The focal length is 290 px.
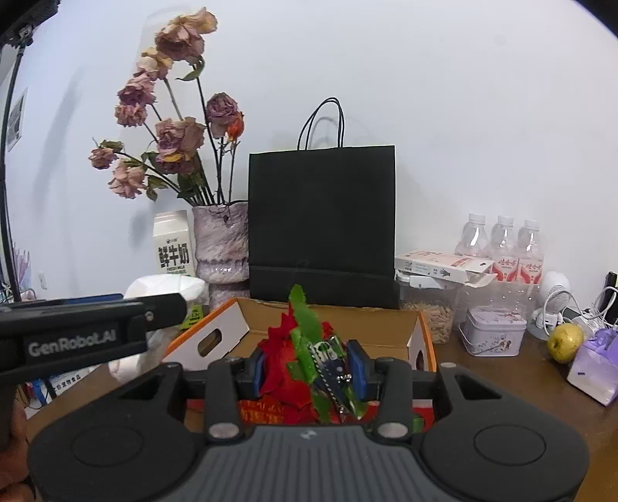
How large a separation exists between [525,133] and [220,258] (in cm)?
63.6

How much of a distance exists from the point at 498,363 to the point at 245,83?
729 millimetres

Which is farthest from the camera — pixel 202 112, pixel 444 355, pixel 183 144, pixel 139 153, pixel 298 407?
pixel 139 153

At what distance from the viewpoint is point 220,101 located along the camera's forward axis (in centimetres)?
35.9

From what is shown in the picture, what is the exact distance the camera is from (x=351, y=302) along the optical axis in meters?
0.461

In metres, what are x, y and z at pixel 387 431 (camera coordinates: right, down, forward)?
(0.017, 0.034, 0.056)

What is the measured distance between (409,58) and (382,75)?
70mm

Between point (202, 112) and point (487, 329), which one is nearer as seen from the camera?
point (487, 329)

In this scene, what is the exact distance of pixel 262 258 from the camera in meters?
0.492

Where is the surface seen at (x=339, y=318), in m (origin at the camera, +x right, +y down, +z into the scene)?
(0.046, 0.065, 0.463)

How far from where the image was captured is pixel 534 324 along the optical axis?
440 mm

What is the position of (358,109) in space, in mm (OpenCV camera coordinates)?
(91, -321, 471)

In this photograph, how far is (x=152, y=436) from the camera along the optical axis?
0.048 meters

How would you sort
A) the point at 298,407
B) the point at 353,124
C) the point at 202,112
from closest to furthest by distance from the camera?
the point at 298,407 < the point at 353,124 < the point at 202,112

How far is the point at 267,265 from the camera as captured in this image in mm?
493

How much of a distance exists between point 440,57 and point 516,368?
1.897 ft

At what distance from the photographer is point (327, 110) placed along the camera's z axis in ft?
1.595

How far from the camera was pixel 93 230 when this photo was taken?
0.753 m

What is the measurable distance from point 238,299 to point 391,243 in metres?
0.280

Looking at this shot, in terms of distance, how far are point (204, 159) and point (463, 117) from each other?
0.529 metres

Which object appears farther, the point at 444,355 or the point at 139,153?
the point at 139,153

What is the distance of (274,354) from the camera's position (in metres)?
0.121
